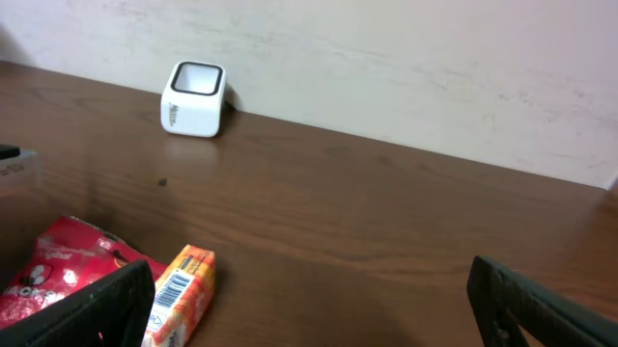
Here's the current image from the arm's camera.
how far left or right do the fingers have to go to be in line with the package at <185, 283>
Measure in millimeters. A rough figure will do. left 83mm
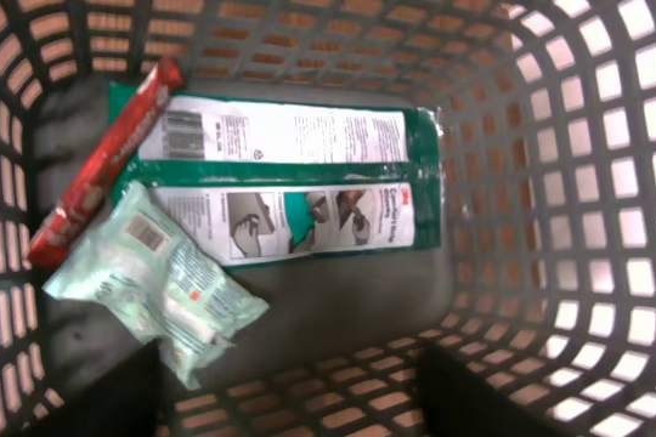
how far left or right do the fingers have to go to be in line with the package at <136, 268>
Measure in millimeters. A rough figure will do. left 98mm
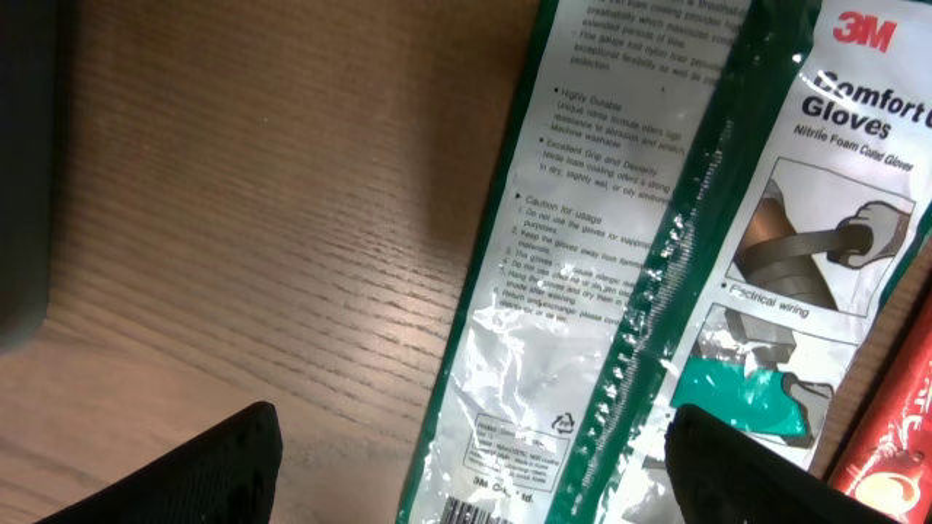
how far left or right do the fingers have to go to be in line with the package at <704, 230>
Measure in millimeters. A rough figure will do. right 74mm
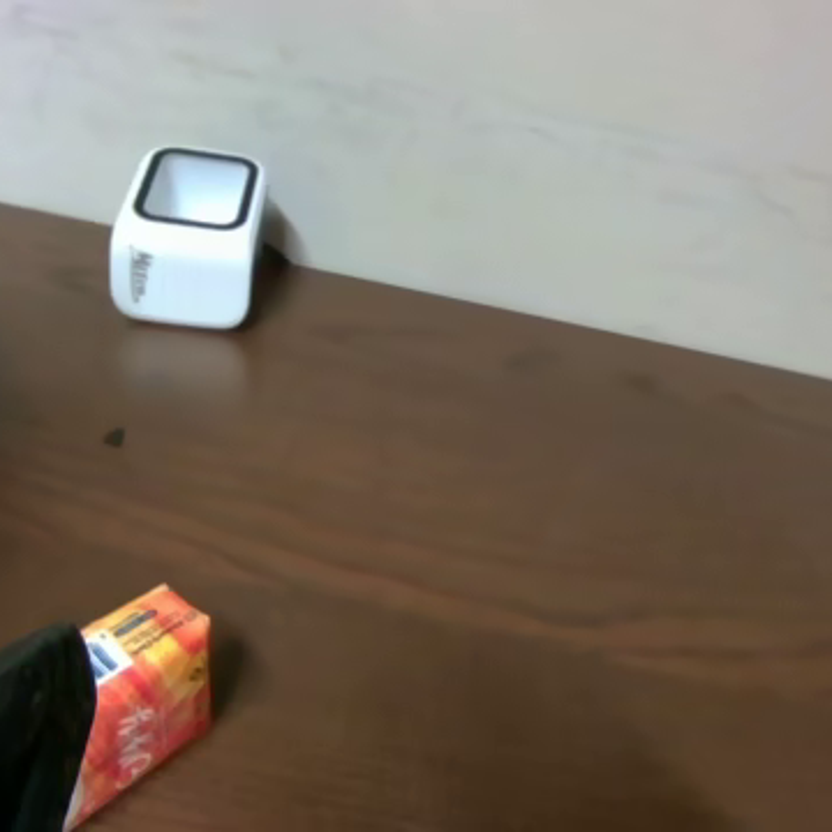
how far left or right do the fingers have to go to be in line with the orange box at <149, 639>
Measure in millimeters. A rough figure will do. left 92mm
